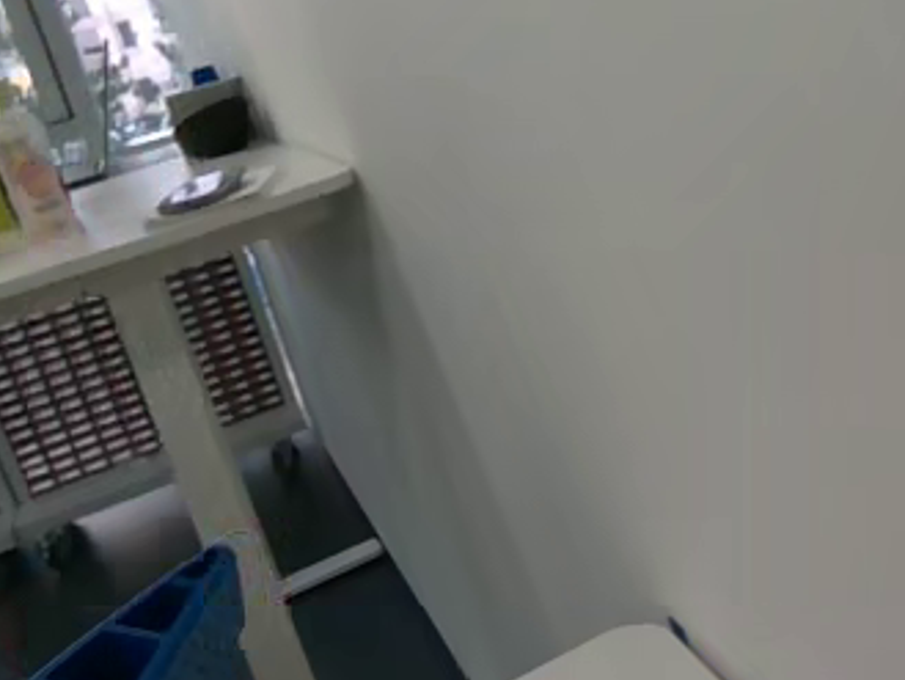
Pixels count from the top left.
the bottle at (20, 147) depth value ... 1.40 metres
length estimate for the bottle at (20, 147) ... 0.18 metres
gripper opening for the bottle at (20, 147) ... 0.07 metres
